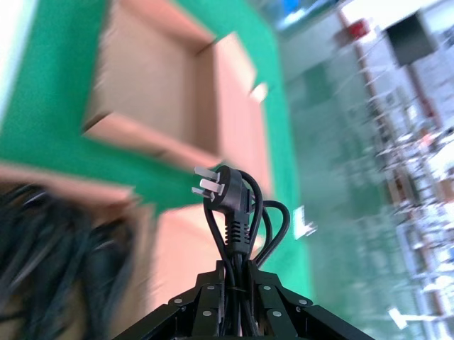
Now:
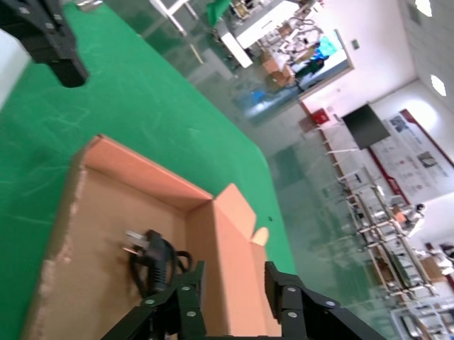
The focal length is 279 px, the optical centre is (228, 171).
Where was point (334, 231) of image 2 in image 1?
[355, 153]
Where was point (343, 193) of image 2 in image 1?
[371, 114]
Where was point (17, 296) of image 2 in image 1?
[84, 62]
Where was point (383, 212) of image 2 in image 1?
[410, 135]
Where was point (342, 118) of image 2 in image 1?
[386, 30]
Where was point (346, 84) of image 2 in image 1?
out of view
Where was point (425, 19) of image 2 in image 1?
out of view
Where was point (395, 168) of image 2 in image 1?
[434, 89]
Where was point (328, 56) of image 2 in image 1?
out of view
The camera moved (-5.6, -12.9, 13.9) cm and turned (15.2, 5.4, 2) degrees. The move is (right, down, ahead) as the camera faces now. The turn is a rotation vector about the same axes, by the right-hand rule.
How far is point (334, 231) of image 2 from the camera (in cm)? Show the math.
Same point in image 1: (355, 153)
Lens distortion: small
With the camera's turn undone = (355, 153) rotated by (-15.2, -5.4, -2) degrees = (327, 223)
Shift in y = 223 − 231 = -8 px, too small to triangulate
Estimated depth ≈ 358.2 cm
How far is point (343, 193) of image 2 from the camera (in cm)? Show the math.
Same point in image 1: (371, 114)
Lens distortion: small
With the camera's turn undone = (371, 114) rotated by (-15.2, -5.4, -2) degrees = (336, 185)
Shift in y = 185 − 193 = -8 px, too small to triangulate
Estimated depth ≈ 502.9 cm
